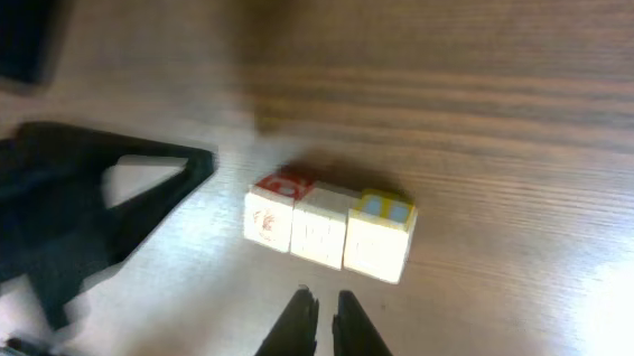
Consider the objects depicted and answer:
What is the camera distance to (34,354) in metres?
0.49

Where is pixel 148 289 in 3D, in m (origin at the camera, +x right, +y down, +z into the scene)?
(-0.156, 0.103, 0.339)

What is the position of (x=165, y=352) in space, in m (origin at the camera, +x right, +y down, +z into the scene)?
(-0.152, 0.175, 0.367)

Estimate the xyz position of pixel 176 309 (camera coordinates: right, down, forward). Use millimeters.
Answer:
(-128, 120, 332)

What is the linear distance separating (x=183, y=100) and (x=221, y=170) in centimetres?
5.3

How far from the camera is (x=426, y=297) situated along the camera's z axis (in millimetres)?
218

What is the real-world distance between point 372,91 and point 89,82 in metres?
0.22

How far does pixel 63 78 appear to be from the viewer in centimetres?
28.6

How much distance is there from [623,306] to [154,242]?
0.32 metres

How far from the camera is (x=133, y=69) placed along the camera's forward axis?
0.25m

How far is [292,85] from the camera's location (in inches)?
8.10

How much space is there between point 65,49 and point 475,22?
0.29 metres

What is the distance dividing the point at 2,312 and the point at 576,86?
68.8cm

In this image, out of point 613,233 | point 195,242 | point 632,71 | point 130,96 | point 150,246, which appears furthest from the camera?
point 150,246

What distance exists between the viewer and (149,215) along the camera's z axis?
0.19 meters

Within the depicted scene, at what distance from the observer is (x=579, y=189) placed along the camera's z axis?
164 mm

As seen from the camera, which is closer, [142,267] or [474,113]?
[474,113]

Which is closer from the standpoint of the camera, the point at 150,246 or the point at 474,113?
the point at 474,113

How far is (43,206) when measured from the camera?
12.1cm

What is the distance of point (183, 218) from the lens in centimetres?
28.5

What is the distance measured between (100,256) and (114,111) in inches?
5.95

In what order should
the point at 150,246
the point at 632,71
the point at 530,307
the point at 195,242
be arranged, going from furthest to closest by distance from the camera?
the point at 150,246
the point at 195,242
the point at 530,307
the point at 632,71

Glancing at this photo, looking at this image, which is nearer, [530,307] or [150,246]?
[530,307]
